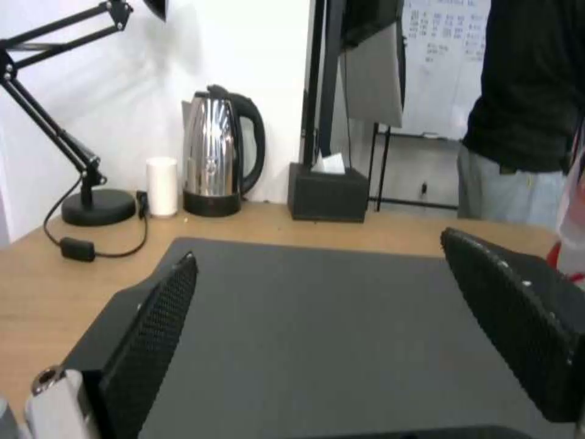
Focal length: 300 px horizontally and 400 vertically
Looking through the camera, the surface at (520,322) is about 0.081 m away.
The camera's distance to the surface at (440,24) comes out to 2.407 m.
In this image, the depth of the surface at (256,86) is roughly 0.797 m.
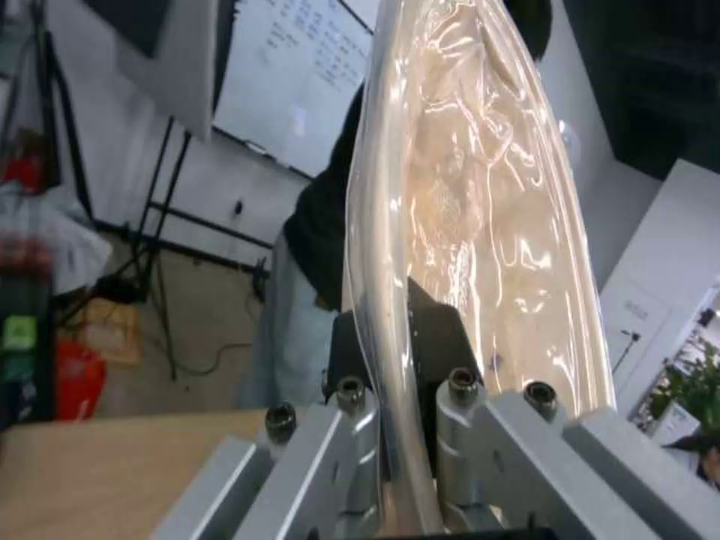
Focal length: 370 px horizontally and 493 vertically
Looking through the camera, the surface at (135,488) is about 0.483 m away.
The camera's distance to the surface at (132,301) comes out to 1.944 m.
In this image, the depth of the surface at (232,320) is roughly 2.408 m.
